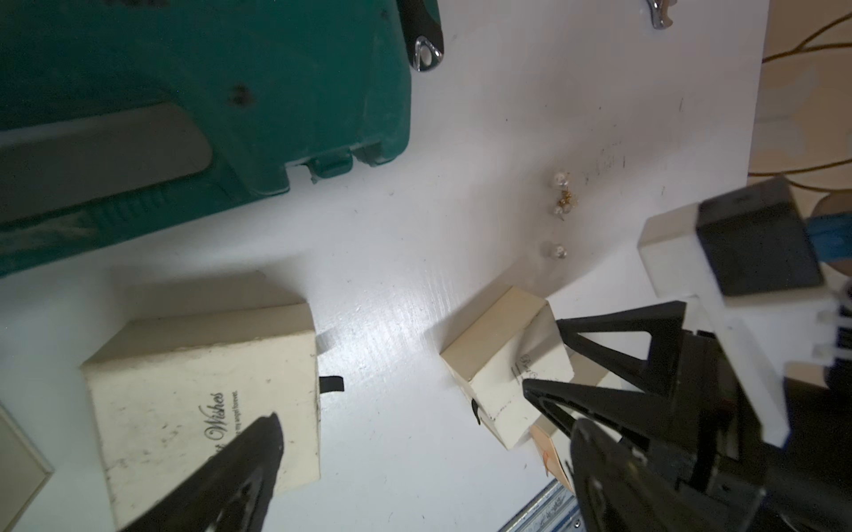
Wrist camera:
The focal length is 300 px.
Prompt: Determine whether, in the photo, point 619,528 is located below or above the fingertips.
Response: Below

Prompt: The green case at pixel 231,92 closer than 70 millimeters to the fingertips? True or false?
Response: False

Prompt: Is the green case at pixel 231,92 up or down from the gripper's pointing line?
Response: Up

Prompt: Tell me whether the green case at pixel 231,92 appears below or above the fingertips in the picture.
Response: Above

